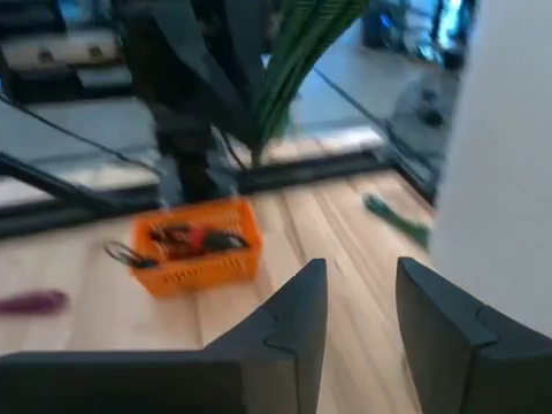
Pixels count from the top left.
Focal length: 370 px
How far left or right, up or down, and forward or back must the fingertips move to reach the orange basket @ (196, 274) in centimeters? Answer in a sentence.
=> The gripper-frame move from the fingertips to the orange basket @ (196, 274) is 16.9 cm to the left, 17.1 cm down and 28.9 cm forward.
